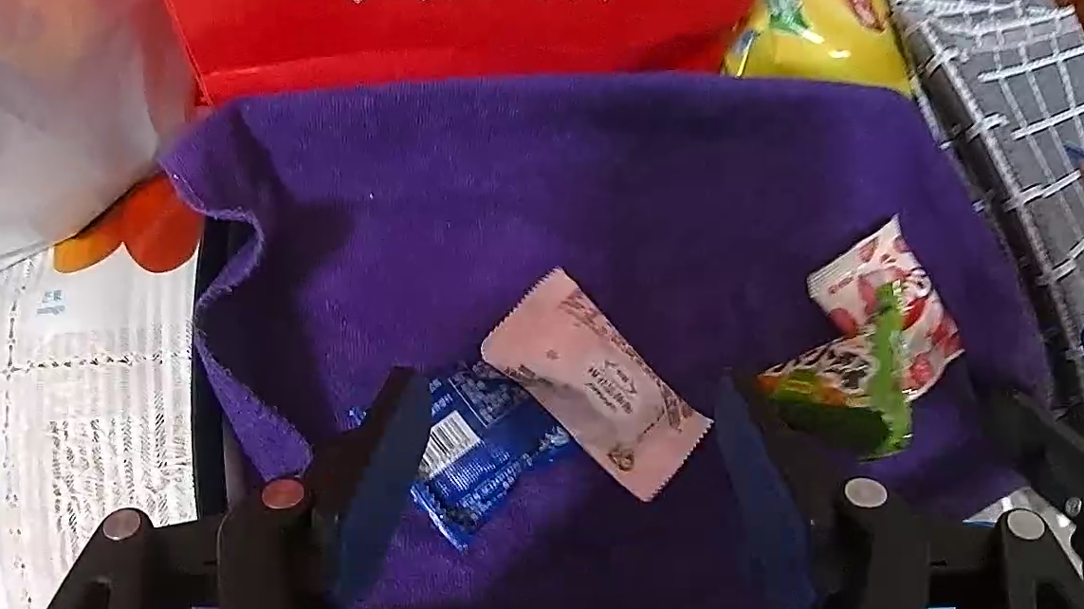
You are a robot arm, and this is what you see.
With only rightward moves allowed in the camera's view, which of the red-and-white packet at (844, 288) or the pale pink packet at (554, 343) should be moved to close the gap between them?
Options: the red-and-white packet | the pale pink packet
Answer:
the pale pink packet
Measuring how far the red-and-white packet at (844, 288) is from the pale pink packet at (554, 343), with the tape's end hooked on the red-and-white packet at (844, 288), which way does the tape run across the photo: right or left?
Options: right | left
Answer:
left
